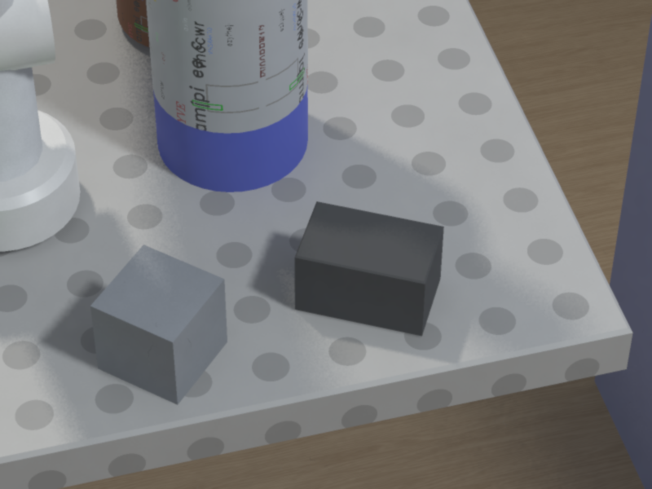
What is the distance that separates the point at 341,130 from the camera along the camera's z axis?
1.028 metres

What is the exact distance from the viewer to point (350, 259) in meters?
0.916

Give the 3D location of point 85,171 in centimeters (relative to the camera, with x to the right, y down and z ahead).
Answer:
(-12.0, -3.6, 100.7)

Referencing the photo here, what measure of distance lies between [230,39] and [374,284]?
0.426ft

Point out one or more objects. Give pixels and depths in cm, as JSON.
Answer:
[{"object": "box", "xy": [368, 268], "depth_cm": 91.2}]

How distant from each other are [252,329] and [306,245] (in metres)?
0.048

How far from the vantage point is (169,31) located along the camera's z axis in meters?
0.936

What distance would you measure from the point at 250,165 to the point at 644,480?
44.19 inches

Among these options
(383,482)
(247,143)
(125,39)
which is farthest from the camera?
(383,482)

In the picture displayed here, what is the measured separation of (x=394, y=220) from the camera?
3.061ft

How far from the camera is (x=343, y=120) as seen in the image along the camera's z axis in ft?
3.392

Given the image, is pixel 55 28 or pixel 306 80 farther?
pixel 55 28

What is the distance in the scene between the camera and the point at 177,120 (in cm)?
97.5

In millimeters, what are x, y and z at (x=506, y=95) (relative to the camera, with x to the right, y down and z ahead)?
(93, -77, 1047)

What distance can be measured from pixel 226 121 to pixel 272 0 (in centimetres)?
7.2

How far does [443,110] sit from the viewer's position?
103.9 cm

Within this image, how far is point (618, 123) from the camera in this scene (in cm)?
238.6
